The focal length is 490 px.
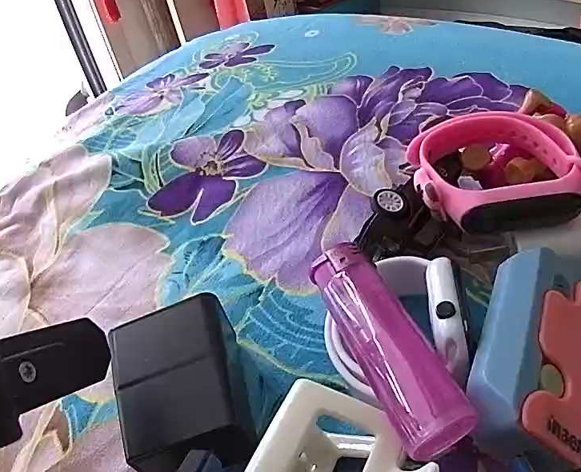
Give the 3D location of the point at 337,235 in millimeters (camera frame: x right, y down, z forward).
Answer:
(20, 0, 216)

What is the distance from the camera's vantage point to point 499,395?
10.8 centimetres

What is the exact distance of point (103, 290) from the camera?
22.3cm

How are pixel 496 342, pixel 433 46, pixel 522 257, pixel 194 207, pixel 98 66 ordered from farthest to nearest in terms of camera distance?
pixel 98 66 > pixel 433 46 > pixel 194 207 > pixel 522 257 > pixel 496 342

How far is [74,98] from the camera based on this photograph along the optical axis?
1771 millimetres

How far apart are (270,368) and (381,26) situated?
349 millimetres

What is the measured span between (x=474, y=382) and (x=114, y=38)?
1.522 metres

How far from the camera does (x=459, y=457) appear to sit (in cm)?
12.7

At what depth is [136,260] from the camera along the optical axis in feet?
0.765

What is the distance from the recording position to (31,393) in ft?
0.340

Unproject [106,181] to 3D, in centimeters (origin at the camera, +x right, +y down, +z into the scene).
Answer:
(-11.4, -3.7, 28.9)

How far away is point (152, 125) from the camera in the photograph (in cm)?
34.4

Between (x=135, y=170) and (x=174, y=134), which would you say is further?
(x=174, y=134)

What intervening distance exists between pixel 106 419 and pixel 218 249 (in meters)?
0.092

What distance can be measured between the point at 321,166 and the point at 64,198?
161mm

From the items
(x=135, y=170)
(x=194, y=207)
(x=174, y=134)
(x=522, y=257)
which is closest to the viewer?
(x=522, y=257)

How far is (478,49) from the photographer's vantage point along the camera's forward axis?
0.340 meters

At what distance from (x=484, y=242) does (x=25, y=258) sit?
0.245m

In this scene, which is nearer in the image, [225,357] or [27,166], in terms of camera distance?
[225,357]

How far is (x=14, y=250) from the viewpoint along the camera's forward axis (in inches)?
10.49

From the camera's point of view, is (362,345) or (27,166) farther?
(27,166)

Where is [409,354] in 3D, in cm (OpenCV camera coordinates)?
(3.1, 3.1, 12.4)
